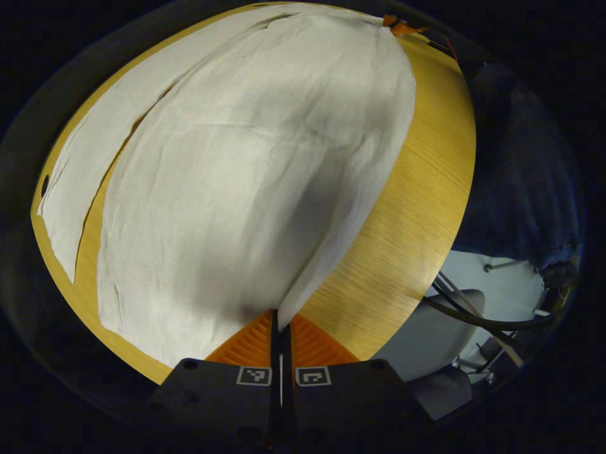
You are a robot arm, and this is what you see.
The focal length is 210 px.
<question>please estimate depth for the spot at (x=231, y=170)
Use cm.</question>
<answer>~16.1 cm.</answer>
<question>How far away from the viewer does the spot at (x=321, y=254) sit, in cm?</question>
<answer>~15.7 cm.</answer>
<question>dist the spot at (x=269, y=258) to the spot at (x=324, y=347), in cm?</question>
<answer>~9.3 cm.</answer>
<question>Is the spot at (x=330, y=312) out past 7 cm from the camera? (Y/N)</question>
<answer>Y.</answer>
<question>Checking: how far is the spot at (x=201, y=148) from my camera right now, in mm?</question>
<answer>~161 mm.</answer>
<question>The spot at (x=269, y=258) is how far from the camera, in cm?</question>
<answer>~16.2 cm.</answer>
